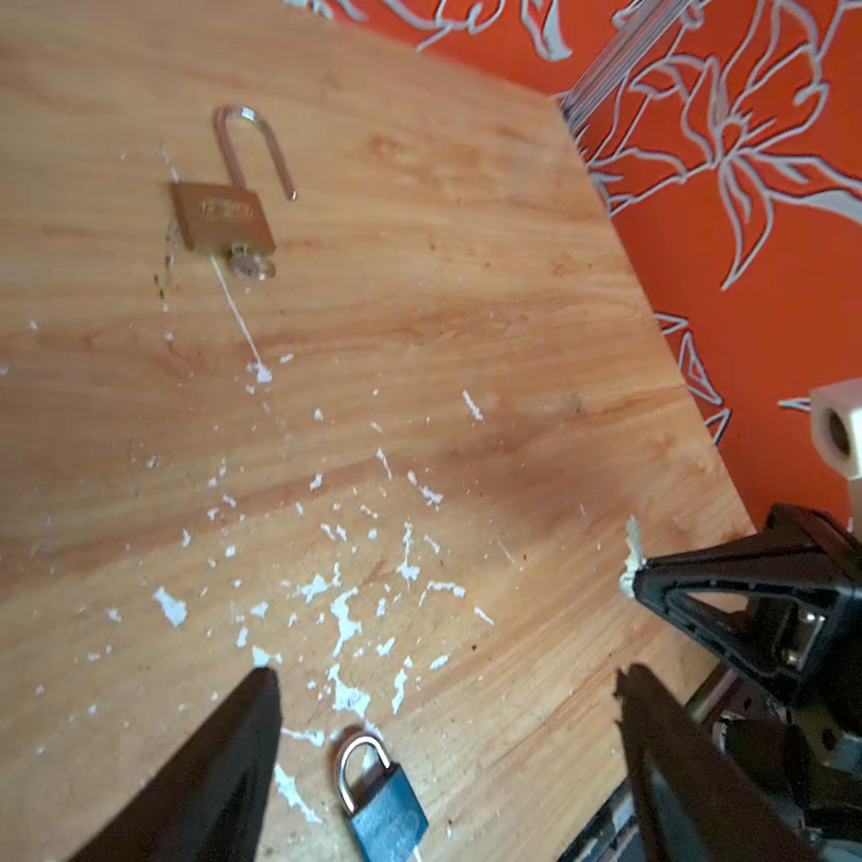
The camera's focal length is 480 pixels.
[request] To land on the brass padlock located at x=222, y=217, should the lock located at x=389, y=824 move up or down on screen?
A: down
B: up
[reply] B
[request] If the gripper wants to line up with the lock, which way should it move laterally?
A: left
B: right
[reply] A
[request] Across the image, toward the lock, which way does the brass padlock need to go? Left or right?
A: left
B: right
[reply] B
